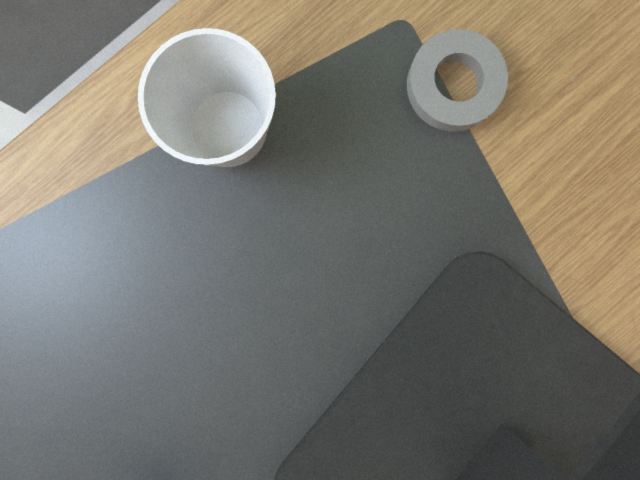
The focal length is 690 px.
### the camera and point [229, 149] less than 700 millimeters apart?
Yep

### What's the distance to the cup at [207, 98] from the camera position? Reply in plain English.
457 millimeters from the camera.

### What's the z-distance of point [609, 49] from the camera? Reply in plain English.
Maybe 463 millimeters.

